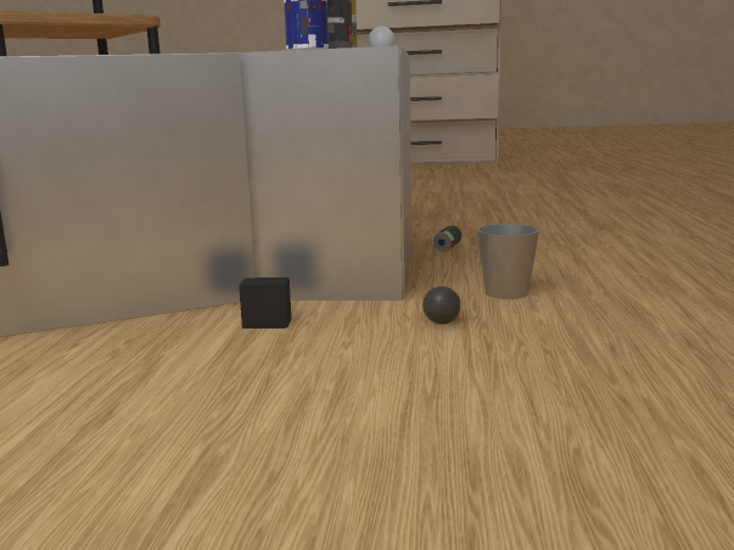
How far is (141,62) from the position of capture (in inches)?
31.23

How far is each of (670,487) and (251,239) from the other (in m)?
0.568

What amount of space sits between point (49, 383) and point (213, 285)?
0.259 m

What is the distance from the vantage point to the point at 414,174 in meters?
2.180

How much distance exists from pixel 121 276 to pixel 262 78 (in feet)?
0.944

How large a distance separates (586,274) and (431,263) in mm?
223

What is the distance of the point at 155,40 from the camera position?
185.5 cm

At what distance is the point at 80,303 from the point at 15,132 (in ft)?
0.666

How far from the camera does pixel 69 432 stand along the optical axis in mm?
568

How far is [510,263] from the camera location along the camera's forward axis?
876 mm

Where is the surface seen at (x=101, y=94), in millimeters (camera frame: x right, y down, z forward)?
(-293, -200, 783)

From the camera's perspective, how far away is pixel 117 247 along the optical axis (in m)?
0.826

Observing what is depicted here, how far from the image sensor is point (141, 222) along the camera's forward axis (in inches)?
32.72

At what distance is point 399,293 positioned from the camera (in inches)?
35.40

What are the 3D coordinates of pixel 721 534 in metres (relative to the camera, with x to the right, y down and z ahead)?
(0.207, 0.152, 0.425)

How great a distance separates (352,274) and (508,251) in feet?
0.632

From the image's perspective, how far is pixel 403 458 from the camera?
519 mm

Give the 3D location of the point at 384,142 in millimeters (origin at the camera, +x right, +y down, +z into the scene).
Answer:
(20, -157, 853)
